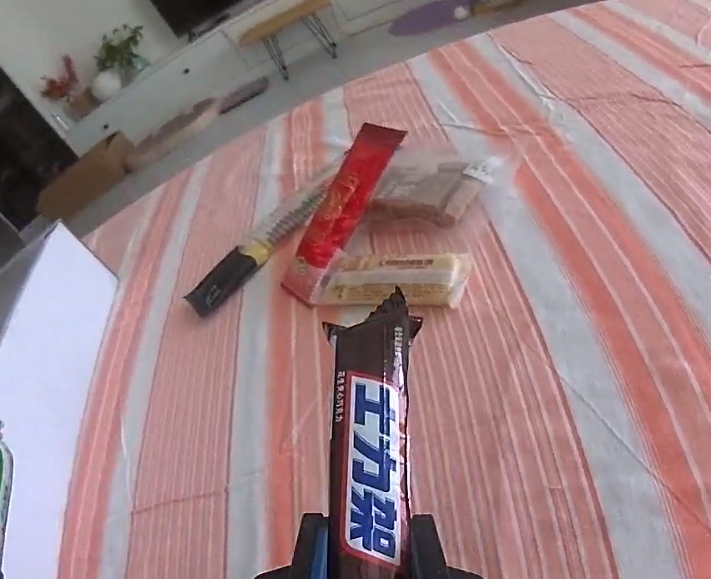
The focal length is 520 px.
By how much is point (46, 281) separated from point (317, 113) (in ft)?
1.155

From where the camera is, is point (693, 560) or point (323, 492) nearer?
point (693, 560)

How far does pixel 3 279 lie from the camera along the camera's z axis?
0.475 meters

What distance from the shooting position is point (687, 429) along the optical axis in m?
0.187

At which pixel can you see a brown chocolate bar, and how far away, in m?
(373,444), 0.115 m

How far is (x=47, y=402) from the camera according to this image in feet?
1.204

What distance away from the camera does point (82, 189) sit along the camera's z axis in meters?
2.606

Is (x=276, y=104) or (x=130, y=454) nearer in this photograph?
(x=130, y=454)

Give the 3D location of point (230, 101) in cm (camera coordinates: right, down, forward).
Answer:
(-65.4, -102.9, 258.8)

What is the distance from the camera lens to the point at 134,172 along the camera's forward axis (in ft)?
8.618

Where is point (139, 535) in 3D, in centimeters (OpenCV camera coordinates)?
(-13.9, 14.9, 27.7)

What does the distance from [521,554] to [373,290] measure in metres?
0.178

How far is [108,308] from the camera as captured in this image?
19.47 inches

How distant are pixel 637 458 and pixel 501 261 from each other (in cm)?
14.7

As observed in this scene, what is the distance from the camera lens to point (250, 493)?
265 millimetres

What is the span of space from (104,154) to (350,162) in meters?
2.641

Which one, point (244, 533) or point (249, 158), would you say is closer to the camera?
point (244, 533)

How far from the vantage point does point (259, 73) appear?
8.681 ft
